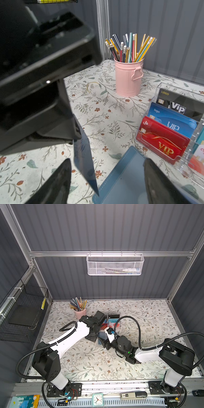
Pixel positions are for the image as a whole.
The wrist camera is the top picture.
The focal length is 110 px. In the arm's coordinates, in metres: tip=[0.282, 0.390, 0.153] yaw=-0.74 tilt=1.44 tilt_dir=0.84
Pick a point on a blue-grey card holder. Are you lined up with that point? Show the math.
Blue-grey card holder: pixel (120, 176)
Spot straight below the gripper: (107, 164)
Gap right in the image ≈ 0.016 m
Gap up in the image ≈ 0.038 m (measured in the arm's xy plane; from this camera angle, the point appears below the landing spot)
Image right, in the arm's axes = (cos(yaw), sin(yaw)) = (cos(-0.74), sin(-0.74)) = (0.738, -0.674)
Image up, in the arm's axes = (-sin(yaw), cos(yaw)) = (0.674, 0.738)
Move = gap right * image right + gap up * image up = 0.016 * (0.738, -0.674) + 0.038 * (0.674, 0.738) = (0.037, 0.017) m
New position = tip + move = (0.282, 0.390) + (0.037, 0.017) = (0.319, 0.407) m
Distance to move = sqrt(0.037^2 + 0.017^2) = 0.041 m
Lined up (within 0.02 m)? 0.041 >= 0.02, so no
